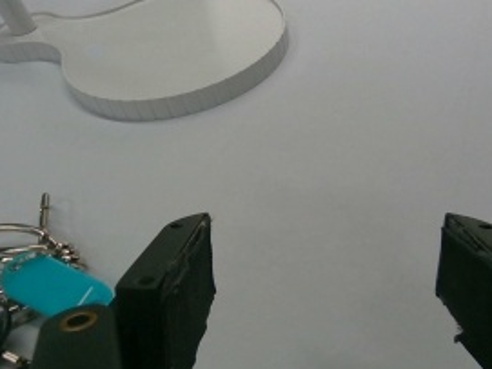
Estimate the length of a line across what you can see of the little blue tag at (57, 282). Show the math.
Real span ≈ 2.2 cm
Opposite edges: (42, 314), (66, 265)
Apparent span = √((66 - 42)² + (314 - 265)²) = 55 px
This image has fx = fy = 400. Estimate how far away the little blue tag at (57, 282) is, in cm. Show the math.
Depth = focal length · real span / apparent span = 400 · 2.2 / 55 = 16.0 cm
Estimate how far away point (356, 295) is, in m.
0.167
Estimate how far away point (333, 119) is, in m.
0.236
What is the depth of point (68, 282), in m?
0.168
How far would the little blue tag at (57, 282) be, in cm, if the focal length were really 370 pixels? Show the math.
Depth = focal length · real span / apparent span = 370 · 2.2 / 55 = 14.8 cm
